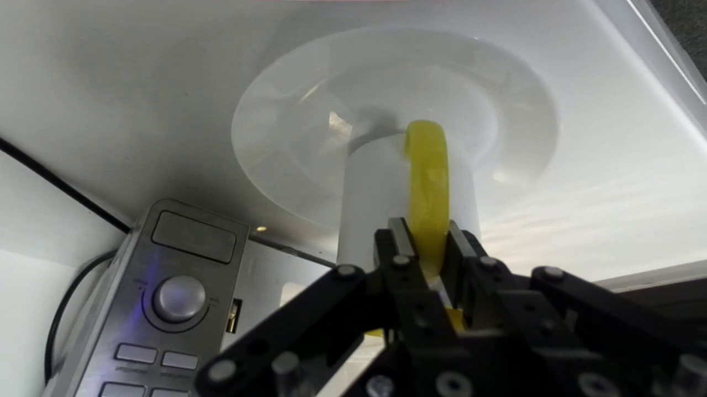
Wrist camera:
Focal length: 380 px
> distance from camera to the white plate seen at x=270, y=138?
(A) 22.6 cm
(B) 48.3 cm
A
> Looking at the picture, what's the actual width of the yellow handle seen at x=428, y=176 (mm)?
16 mm.
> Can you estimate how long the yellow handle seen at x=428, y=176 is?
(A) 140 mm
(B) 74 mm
B
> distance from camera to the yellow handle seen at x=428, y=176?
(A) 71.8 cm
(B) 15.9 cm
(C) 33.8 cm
B
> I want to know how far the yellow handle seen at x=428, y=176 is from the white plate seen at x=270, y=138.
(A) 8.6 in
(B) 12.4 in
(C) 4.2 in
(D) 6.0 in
C
